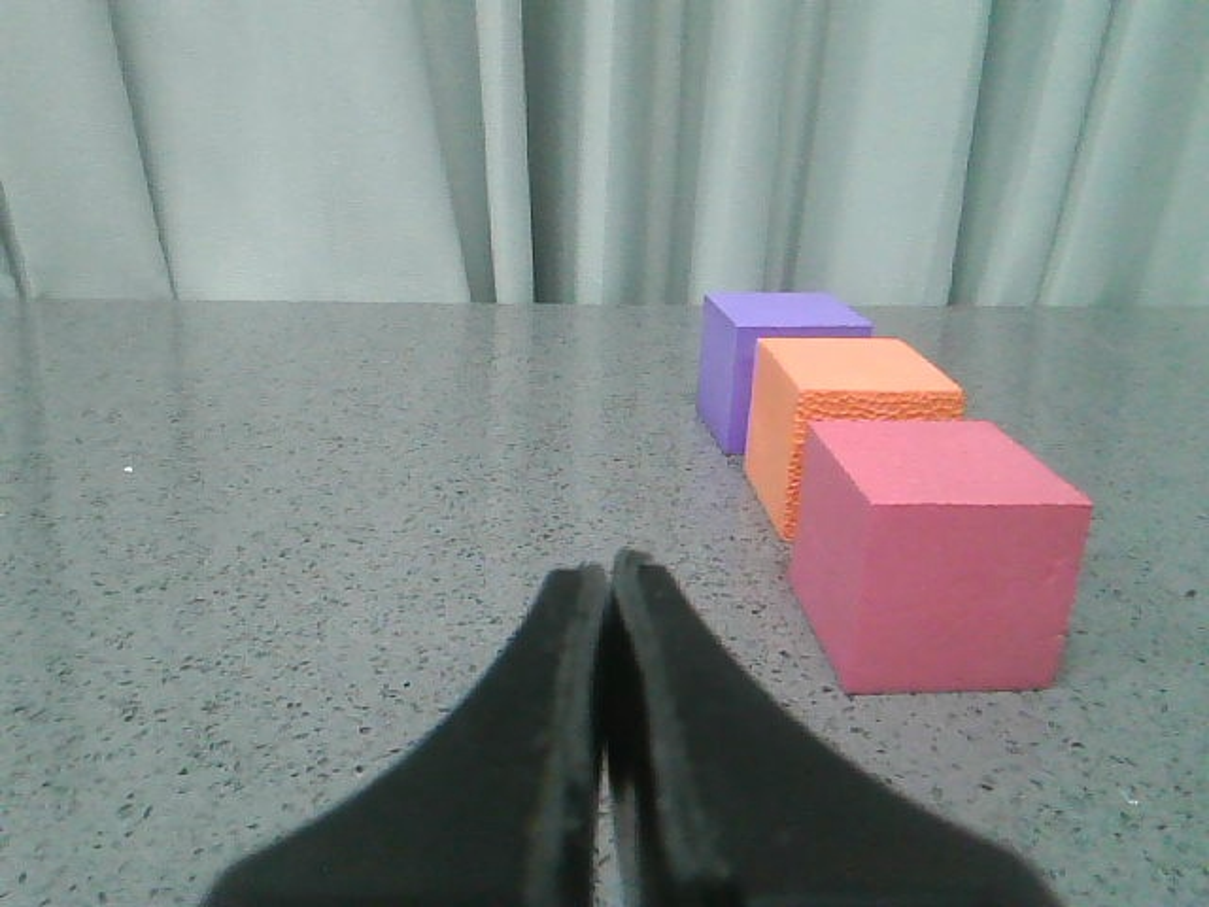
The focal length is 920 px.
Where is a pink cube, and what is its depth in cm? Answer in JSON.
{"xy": [937, 548], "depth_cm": 24.2}
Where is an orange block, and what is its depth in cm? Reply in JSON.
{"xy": [807, 378], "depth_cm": 32.7}
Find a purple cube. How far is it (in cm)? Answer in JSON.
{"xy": [737, 320], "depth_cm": 40.1}
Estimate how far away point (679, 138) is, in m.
0.652
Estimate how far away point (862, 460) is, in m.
0.263
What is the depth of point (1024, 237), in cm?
67.7
